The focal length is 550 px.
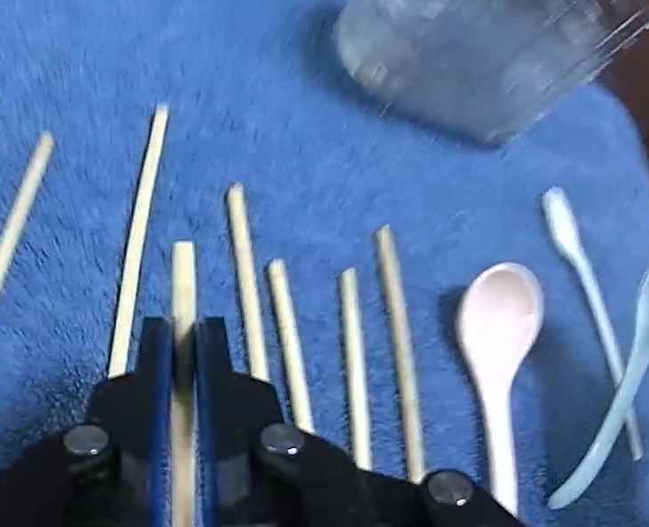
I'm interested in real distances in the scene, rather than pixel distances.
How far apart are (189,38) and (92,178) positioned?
0.313 ft

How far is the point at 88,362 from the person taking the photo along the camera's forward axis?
0.169 m

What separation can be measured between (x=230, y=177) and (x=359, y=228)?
65 mm

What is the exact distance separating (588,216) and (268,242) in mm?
270

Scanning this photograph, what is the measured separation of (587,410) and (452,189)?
0.160 meters

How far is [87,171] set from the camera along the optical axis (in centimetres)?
19.2

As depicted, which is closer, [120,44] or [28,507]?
[28,507]

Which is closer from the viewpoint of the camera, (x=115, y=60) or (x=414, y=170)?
(x=115, y=60)

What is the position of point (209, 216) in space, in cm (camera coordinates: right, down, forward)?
(-4.6, -1.9, 21.4)

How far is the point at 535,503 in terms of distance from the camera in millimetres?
255

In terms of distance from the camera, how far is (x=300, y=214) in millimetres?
238

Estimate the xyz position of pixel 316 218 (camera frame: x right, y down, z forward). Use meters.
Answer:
(-0.004, -0.020, 0.242)

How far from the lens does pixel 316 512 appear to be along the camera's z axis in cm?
7.0

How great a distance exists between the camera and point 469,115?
1.022 ft

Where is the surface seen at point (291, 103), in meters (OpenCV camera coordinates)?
(-0.015, -0.078, 0.259)

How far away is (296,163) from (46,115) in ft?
0.370

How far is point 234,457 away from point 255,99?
20.2 centimetres

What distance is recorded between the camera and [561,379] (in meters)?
0.296

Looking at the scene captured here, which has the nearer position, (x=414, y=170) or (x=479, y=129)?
(x=414, y=170)

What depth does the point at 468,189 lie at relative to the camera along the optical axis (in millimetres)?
306

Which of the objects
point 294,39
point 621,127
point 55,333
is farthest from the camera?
point 621,127

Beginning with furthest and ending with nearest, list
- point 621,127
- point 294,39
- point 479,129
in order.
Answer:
1. point 621,127
2. point 479,129
3. point 294,39

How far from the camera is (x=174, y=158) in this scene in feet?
0.704
